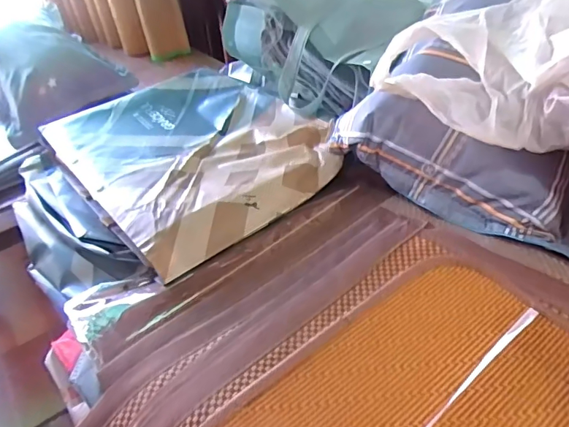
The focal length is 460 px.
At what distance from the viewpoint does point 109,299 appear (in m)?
0.589

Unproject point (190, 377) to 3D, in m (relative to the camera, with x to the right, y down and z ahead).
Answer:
(-0.094, 0.164, 0.459)

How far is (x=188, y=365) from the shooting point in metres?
0.478

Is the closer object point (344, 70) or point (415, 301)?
point (415, 301)

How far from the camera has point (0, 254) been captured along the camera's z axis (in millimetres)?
1576

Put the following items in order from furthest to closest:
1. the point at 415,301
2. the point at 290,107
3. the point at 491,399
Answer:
the point at 290,107 > the point at 415,301 > the point at 491,399

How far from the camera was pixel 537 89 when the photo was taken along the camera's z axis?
521mm

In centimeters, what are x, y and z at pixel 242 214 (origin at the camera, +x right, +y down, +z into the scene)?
(-5.9, 0.2, 65.3)

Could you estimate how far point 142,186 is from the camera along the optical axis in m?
0.718

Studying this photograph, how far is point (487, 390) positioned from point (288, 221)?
0.345 m

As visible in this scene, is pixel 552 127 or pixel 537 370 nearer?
pixel 537 370

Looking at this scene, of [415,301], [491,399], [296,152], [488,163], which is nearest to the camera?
[491,399]

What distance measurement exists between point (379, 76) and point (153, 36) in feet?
6.360

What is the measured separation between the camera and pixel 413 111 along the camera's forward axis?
63.4 cm

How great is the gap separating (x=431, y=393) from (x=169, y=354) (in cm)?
26.8

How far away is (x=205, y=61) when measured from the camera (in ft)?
8.326

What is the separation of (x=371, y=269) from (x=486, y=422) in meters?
0.207

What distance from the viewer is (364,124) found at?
66.6cm

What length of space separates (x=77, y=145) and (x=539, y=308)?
0.798m

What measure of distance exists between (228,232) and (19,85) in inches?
44.97

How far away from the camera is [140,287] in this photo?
60.1cm

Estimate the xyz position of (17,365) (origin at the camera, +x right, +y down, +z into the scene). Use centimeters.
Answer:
(-78.4, 44.5, 134.7)

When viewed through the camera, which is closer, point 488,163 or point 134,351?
point 134,351
